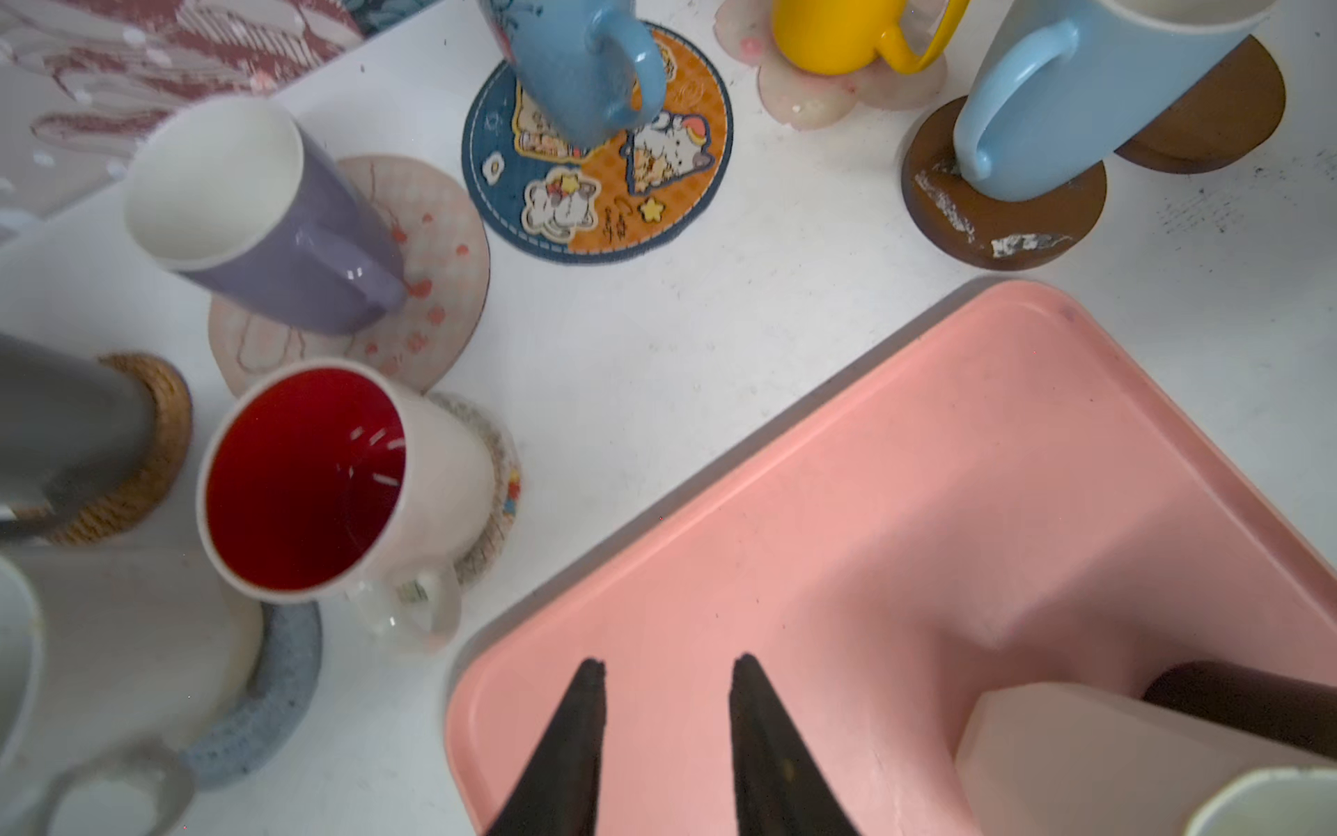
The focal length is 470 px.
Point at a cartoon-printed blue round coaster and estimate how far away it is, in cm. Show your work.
Location: (578, 204)
Endpoints: (468, 187), (731, 116)
Size in pixels = sqrt((731 - 468)^2 + (187 - 116)^2) = 272 px
Physical size ≈ 17.7 cm
Depth = focal length * physical size / size in pixels = 470 * 17.7 / 272 = 30.6 cm
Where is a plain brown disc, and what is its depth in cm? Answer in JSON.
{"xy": [991, 233], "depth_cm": 26.4}
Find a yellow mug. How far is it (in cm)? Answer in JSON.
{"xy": [833, 36], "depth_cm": 27.7}
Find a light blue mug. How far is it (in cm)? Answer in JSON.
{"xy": [1088, 65], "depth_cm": 18.5}
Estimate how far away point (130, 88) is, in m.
0.328
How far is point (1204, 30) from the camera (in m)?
0.166
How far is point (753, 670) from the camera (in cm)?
8.7
